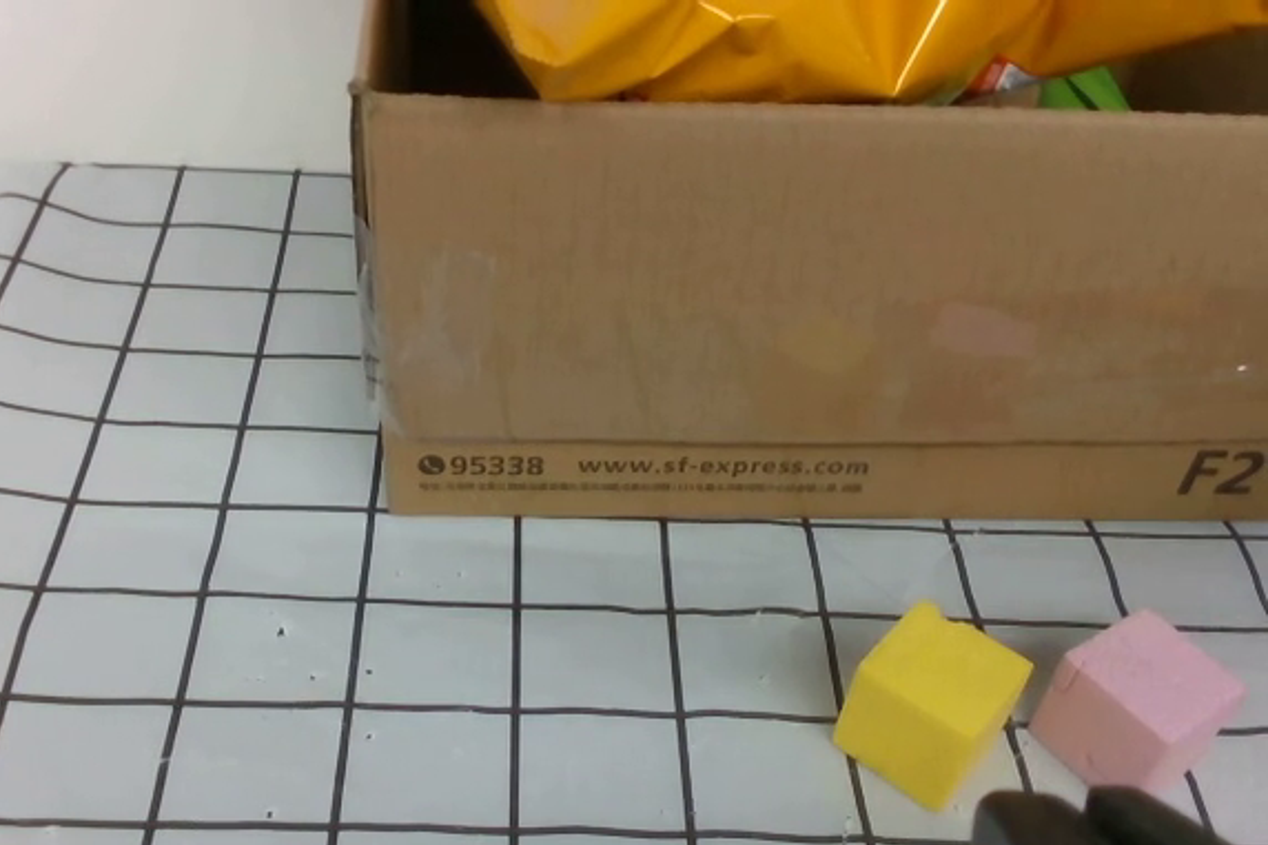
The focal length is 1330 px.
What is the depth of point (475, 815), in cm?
37.6
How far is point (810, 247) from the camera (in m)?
0.37
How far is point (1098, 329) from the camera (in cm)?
40.0
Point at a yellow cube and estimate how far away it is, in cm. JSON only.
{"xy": [936, 693], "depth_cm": 36.6}
